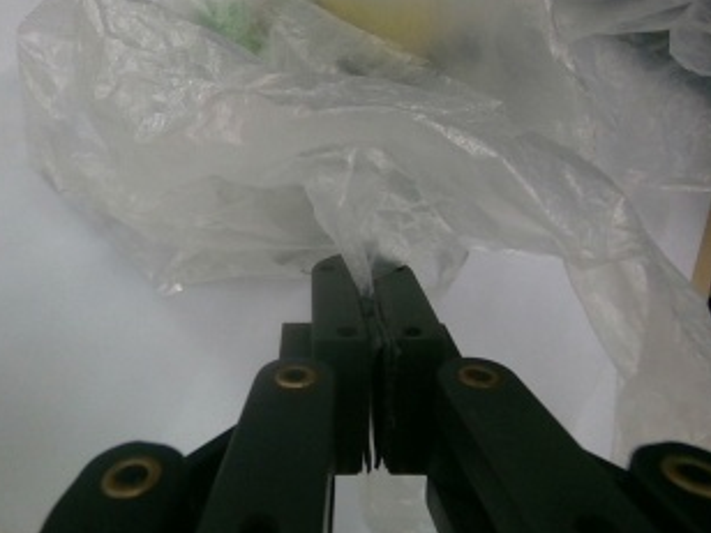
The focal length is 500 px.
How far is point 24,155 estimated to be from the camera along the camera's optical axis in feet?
0.667

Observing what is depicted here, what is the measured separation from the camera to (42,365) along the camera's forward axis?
0.558ft

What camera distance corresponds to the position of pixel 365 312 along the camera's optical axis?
0.097m

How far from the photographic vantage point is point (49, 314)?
179 millimetres

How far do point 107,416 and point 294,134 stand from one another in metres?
0.122

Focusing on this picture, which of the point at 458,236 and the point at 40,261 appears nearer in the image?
the point at 458,236

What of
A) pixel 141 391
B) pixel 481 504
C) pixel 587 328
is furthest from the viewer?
pixel 587 328

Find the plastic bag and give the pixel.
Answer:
(282, 162)

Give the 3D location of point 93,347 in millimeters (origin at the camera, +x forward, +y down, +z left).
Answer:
(179, 30, 98)

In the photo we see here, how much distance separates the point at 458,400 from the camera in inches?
2.67

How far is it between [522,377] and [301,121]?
0.169m

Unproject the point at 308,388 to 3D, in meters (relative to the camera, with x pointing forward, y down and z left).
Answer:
(0.069, 0.017, 0.007)

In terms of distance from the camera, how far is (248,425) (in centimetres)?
6.1

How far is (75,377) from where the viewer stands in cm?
17.2

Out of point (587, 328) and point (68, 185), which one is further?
point (587, 328)

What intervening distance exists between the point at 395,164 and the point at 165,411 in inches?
4.87

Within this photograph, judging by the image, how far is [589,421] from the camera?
0.240 meters

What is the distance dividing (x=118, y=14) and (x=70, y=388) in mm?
128
